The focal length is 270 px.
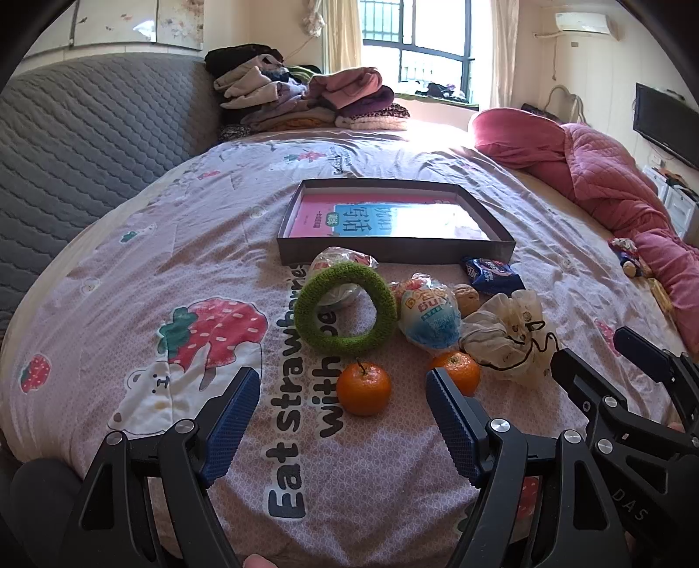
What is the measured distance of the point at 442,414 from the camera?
0.309 feet

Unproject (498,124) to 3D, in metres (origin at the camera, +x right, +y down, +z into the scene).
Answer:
(0.562, -0.642, 0.713)

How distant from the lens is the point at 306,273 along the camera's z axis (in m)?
0.297

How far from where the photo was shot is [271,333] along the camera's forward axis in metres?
0.224

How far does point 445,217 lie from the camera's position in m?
0.403

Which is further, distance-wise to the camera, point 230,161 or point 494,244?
point 230,161

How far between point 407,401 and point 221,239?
0.322 metres

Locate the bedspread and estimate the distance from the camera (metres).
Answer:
[302, 437], 0.162 metres

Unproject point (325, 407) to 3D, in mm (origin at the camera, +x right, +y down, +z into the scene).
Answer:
(-14, 77, 182)

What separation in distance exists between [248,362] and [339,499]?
12.6cm

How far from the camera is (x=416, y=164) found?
62.5 centimetres

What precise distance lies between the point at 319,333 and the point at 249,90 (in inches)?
55.09

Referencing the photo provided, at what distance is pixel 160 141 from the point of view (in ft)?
2.253

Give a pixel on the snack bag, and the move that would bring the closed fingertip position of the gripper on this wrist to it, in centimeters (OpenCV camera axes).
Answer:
(430, 315), offset (6.2, -2.3, 5.8)

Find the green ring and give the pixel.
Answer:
(345, 306)

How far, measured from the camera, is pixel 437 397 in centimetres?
10.1

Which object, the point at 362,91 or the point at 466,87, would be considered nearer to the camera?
the point at 362,91

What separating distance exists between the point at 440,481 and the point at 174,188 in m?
0.742

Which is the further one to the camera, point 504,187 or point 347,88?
point 347,88

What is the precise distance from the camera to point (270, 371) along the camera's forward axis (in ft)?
0.663
